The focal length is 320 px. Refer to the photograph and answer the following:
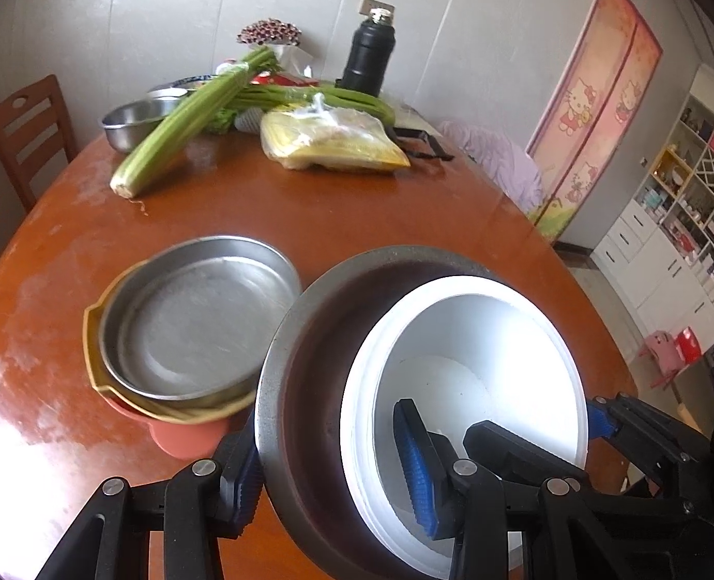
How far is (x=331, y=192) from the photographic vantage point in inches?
16.11

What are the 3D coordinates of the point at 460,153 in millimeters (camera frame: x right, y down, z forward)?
(263, -350, 728)

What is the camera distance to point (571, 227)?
2.167 m

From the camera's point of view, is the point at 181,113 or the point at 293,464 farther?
the point at 181,113

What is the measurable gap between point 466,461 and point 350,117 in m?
0.528

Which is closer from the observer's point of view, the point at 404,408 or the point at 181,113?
the point at 404,408

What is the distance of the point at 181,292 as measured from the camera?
0.212 metres

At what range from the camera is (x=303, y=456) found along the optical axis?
9.0 centimetres

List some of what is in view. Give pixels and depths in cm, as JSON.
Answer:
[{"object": "shallow round steel plate", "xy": [201, 322], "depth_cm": 19.6}, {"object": "orange dish", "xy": [186, 436], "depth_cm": 14.5}, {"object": "metal bowl", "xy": [315, 384], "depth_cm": 10.6}, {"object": "white bowl", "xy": [470, 363], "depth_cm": 14.5}, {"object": "plastic bag", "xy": [331, 141], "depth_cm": 41.3}, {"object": "black flask", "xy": [369, 56], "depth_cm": 61.2}]

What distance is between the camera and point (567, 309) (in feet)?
1.276

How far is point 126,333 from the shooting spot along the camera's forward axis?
0.585 feet

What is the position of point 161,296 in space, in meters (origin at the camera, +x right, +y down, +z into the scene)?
(-0.145, 0.002, 0.206)

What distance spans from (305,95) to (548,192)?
187.8 cm

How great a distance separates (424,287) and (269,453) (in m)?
0.073

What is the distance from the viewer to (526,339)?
12.5 cm

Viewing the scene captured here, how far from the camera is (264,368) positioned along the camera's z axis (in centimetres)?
9.6

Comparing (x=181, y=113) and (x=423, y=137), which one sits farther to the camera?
(x=423, y=137)

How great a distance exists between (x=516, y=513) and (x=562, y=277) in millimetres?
499
